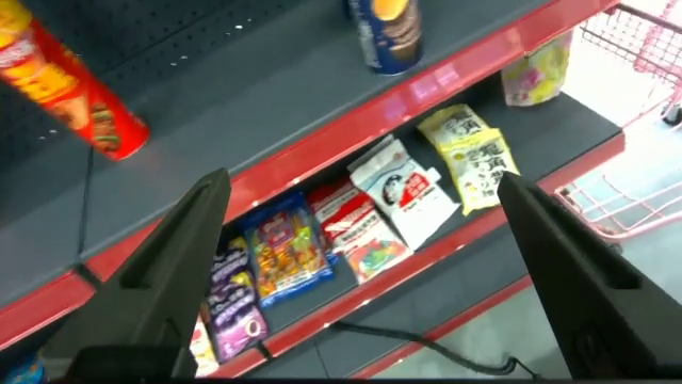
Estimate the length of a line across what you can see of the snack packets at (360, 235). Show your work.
Physical size ~ 14.1 cm
Opposite edges: (345, 215), (386, 269)
Apparent size = sqrt((386 - 345)**2 + (269 - 215)**2) = 68 px
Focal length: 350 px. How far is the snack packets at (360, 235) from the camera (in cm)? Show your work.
Depth = focal length * physical size / apparent size = 350 * 14.1 / 68 = 72.6 cm
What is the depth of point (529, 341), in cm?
100.6
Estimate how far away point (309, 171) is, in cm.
40.0
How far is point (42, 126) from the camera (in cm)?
56.1
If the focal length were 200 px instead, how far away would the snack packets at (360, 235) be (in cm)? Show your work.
Depth = focal length * physical size / apparent size = 200 * 14.1 / 68 = 41.5 cm
